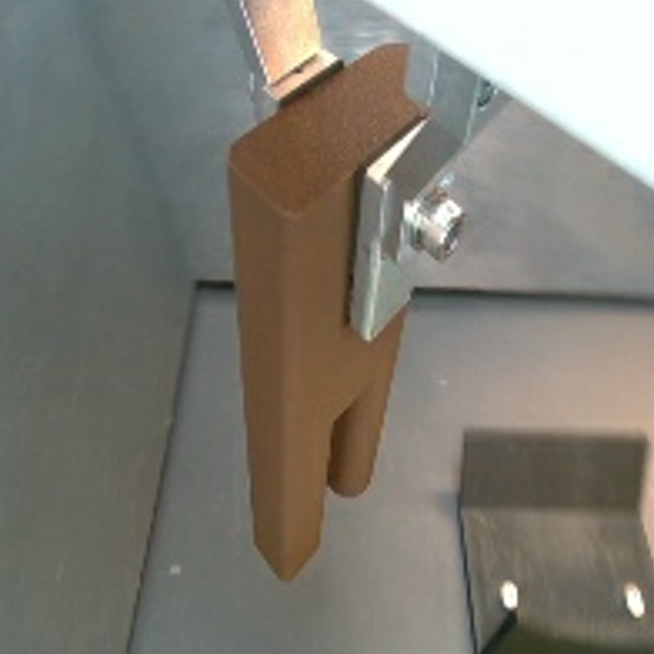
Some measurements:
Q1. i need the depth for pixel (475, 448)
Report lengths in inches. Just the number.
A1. 13.4

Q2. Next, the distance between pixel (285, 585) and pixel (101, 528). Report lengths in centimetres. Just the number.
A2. 11.6

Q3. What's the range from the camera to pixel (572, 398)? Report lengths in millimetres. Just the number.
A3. 402

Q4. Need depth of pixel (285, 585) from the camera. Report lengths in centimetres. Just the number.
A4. 32.5

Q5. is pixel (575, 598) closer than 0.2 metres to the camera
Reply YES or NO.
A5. NO.

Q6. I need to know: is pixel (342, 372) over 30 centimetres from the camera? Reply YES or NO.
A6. NO.

